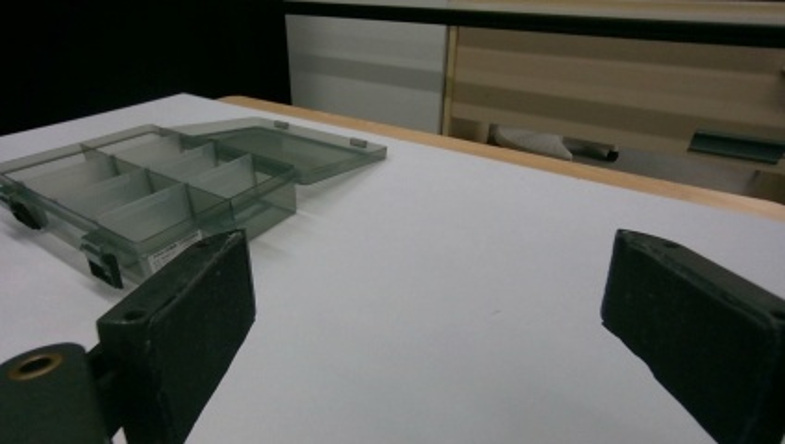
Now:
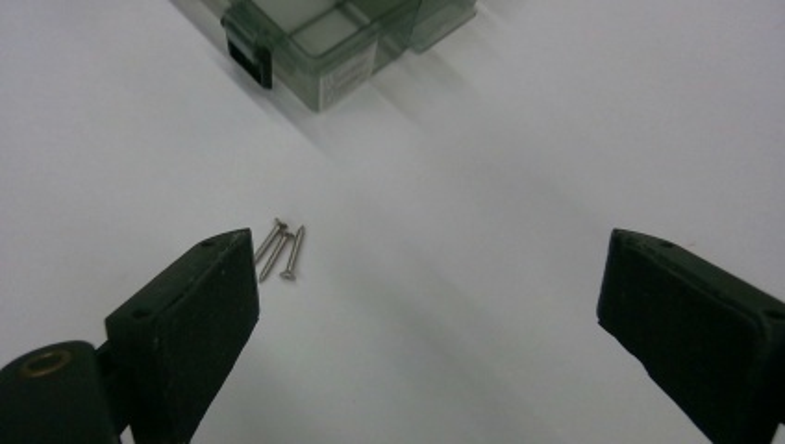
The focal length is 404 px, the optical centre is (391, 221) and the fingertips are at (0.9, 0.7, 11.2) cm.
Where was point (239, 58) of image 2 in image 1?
[97, 271]
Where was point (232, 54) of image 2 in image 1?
[92, 272]
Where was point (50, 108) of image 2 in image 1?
out of view
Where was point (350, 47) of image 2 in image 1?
[174, 235]
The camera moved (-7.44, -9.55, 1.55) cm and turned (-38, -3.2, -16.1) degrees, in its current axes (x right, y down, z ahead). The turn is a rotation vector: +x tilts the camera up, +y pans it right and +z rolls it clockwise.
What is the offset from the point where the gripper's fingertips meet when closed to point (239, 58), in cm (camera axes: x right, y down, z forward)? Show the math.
In image 1: (97, 271)
Lens distortion: small
Without the rotation = (97, 271) rotated by (38, 3.2, 16.1) degrees = (107, -120)
Disparity in y = -120 - 58 = -178 px
Pixels from centre = -120 - 221 = -341 px
Depth = (focal length × move down - pixels from centre × move ahead) / disparity = (404 × (-9.55) - (-341) × 1.55) / (-178) = (-3858.2 - (-528.55)) / (-178) = -3329.65 / (-178) = 18.7 cm
Right of the camera = (x - centre x) × depth / focal length = (239 - 391) × 18.7 / 404 = -7.0 cm
Down from the camera = (y - centre y) × depth / focal length = (58 - 221) × 18.7 / 404 = -7.5 cm
From the fingertips = (right, down, depth) - fingertips = (-7.0, -7.5, 18.7) - (0.9, 0.7, 11.2) = (-7.9, -8.2, 7.5) cm
Would closing now pinch that exact spot? no
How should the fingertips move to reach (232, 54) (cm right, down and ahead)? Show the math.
In image 1: (92, 272)
Lens distortion: small
Without the rotation = (92, 272) rotated by (38, 3.2, 16.1) degrees = (101, -121)
Disparity in y = -121 - 54 = -175 px
Pixels from centre = -121 - 221 = -342 px
Depth = (focal length × move down - pixels from centre × move ahead) / disparity = (404 × (-9.55) - (-342) × 1.55) / (-175) = (-3858.2 - (-530.1)) / (-175) = -3328.1 / (-175) = 19.0 cm
Right of the camera = (x - centre x) × depth / focal length = (232 - 391) × 19.0 / 404 = -7.5 cm
Down from the camera = (y - centre y) × depth / focal length = (54 - 221) × 19.0 / 404 = -7.9 cm
From the fingertips = (right, down, depth) - fingertips = (-7.5, -7.9, 19.0) - (0.9, 0.7, 11.2) = (-8.4, -8.6, 7.8) cm
Would closing now pinch that exact spot? no
